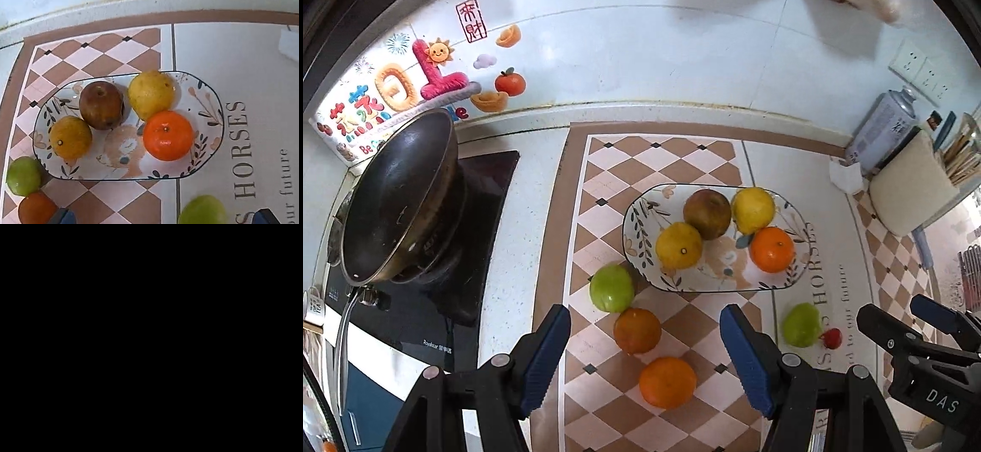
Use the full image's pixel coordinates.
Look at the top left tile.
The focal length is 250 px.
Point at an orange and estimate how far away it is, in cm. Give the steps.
Position in the image: (168, 135)
Edges: (145, 124), (191, 147)
Span in pixels = sqrt((191 - 145)^2 + (147 - 124)^2) = 51 px
Real span ≈ 6.2 cm
Depth = focal length * real span / span in pixels = 250 * 6.2 / 51 = 30.4 cm
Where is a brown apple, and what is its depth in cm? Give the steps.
Position in the image: (101, 105)
Edges: (100, 80), (103, 130)
Span in pixels = sqrt((103 - 100)^2 + (130 - 80)^2) = 50 px
Real span ≈ 6.7 cm
Depth = focal length * real span / span in pixels = 250 * 6.7 / 50 = 33.5 cm
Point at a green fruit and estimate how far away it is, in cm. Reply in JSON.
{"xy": [23, 174], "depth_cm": 30.9}
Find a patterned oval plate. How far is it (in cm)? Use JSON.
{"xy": [209, 120], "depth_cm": 33.4}
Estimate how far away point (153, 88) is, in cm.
30.5
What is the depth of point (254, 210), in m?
0.301
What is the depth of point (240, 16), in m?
0.416
